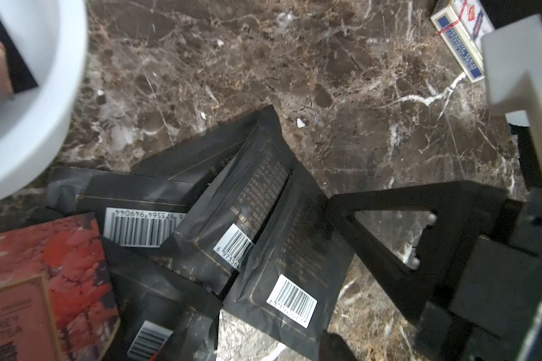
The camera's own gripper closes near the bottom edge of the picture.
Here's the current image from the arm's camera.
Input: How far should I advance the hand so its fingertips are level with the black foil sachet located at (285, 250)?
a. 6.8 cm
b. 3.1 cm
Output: a. 6.8 cm
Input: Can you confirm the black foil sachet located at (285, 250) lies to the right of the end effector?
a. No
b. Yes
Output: b. Yes
